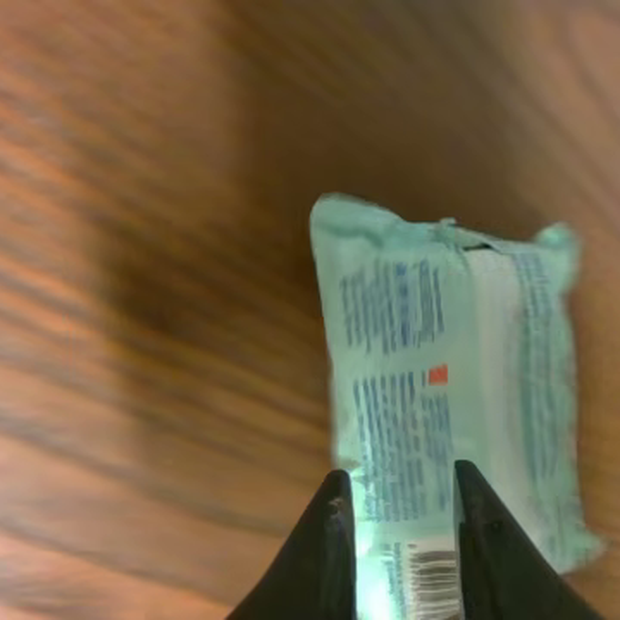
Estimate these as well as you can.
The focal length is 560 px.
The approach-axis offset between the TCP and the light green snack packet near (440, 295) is 5.2 centimeters.
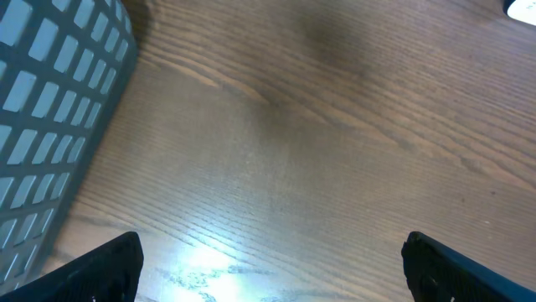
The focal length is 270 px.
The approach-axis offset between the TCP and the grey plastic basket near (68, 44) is 13.7 centimeters.
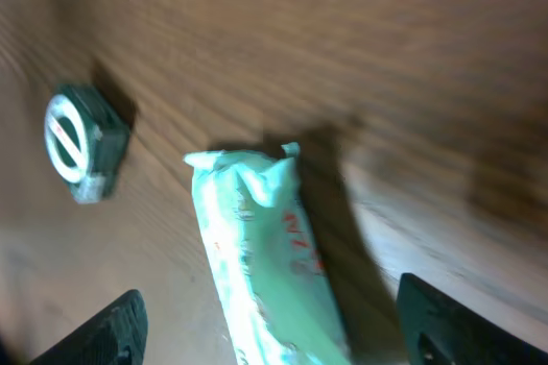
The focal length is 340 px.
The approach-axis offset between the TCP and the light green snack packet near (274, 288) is 3.1 centimeters.
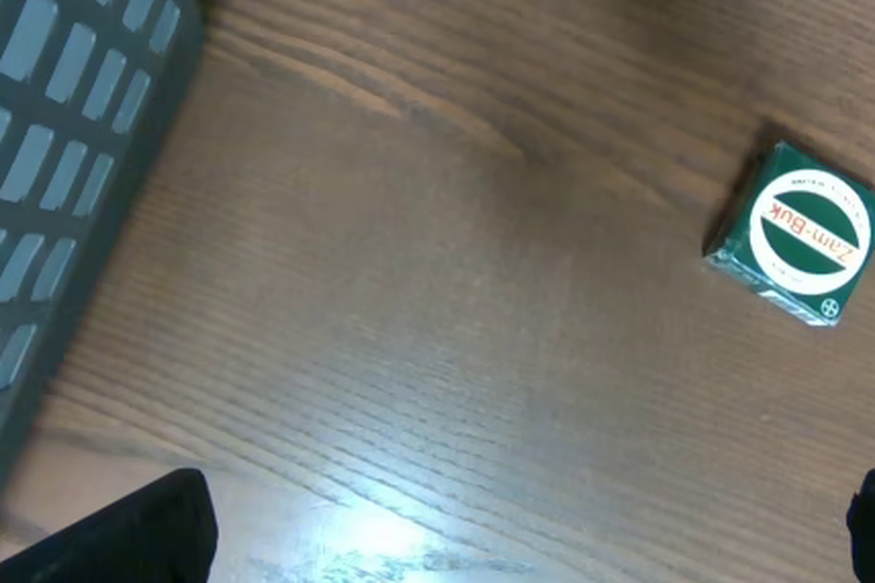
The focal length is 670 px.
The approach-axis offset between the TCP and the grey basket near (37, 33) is 13.7 centimeters.
